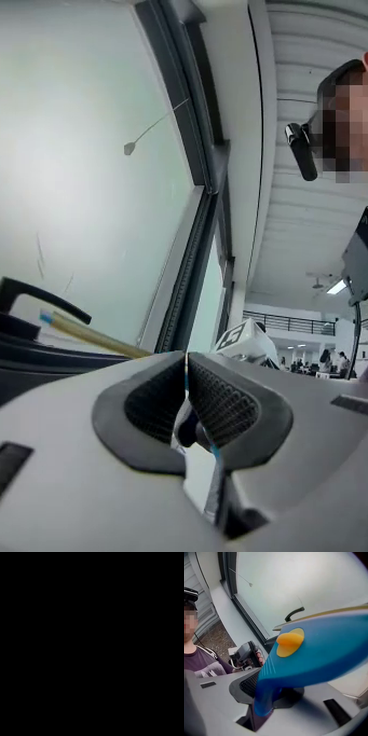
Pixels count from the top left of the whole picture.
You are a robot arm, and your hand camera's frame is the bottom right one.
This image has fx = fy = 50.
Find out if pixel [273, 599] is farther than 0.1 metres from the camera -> Yes
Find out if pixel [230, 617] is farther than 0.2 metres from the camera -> Yes
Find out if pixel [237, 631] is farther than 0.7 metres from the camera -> No
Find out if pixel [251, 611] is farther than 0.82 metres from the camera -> No
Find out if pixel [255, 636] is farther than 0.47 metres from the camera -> Yes
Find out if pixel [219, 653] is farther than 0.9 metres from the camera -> Yes
